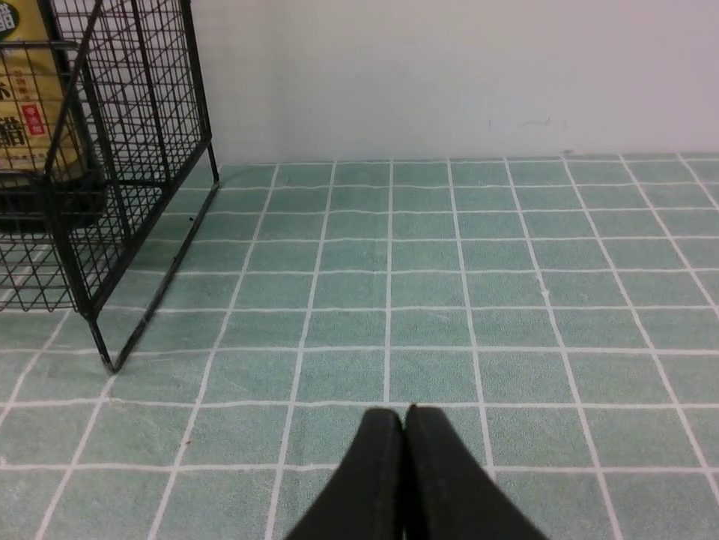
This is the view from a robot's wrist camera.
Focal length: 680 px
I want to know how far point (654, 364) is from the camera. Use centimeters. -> 35.4 centimeters
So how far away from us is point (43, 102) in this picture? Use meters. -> 0.384 meters
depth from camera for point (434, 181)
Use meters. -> 0.542 meters
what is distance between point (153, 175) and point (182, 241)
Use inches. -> 2.0 inches
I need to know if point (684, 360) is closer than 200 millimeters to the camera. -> Nope
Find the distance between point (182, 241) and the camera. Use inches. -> 19.1 inches
